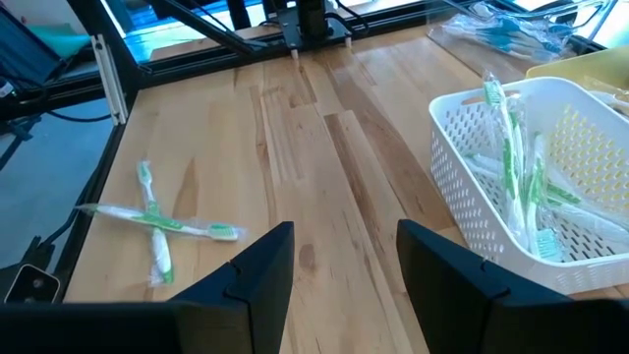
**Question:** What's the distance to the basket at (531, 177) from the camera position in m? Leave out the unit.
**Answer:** 0.282

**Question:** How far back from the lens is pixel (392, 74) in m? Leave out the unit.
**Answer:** 0.522

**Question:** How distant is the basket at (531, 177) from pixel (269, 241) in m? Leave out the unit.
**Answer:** 0.281

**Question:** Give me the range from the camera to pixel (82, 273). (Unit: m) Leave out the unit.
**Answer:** 0.331

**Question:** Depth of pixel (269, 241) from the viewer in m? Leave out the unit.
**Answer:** 0.087

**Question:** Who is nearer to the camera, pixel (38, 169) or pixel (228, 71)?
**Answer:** pixel (228, 71)

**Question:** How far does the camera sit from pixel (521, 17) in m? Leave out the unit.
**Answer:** 0.511

